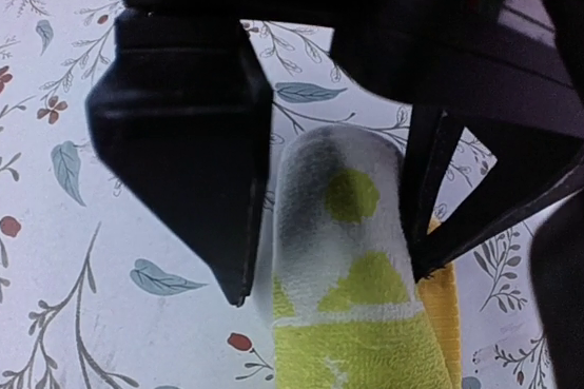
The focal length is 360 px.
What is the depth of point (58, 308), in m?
0.098
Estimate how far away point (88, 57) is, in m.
0.129
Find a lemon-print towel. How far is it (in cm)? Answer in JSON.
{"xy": [358, 352], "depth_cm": 8.2}
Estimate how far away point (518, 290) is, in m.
0.161
